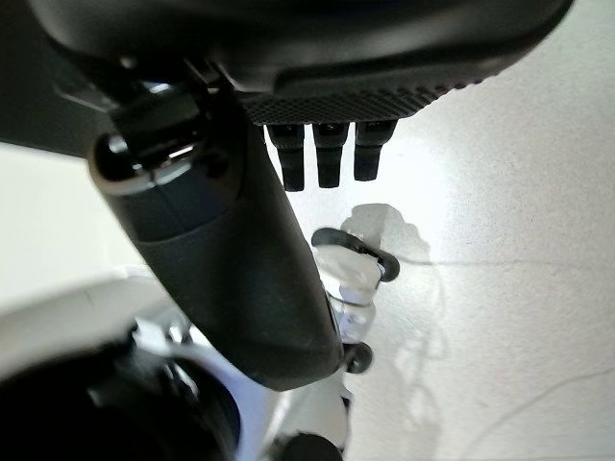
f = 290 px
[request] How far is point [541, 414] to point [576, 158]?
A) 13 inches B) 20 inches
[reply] B
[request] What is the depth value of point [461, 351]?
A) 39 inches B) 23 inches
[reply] B
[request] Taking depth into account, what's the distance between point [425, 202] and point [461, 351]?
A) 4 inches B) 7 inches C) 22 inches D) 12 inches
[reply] D
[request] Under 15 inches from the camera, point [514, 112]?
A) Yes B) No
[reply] B
